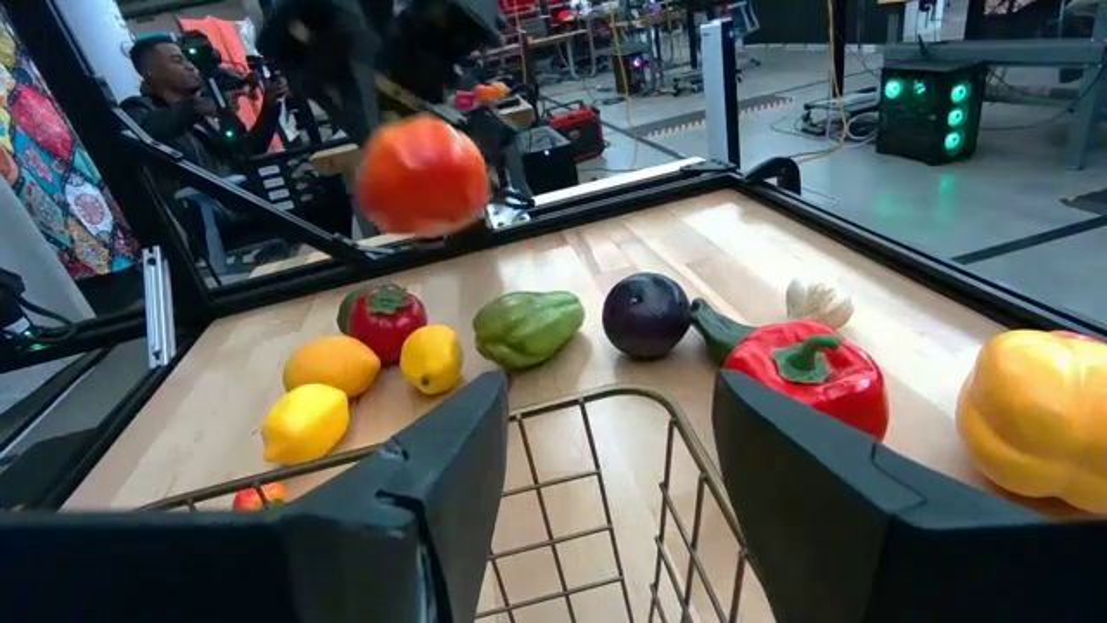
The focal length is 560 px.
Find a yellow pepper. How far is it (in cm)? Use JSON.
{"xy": [1031, 405], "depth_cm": 24.7}
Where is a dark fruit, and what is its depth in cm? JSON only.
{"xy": [647, 314], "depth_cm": 42.4}
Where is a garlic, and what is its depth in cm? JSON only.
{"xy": [817, 300], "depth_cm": 41.3}
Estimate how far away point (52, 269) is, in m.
2.67
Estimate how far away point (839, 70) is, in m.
3.97
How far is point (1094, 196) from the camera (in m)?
2.54
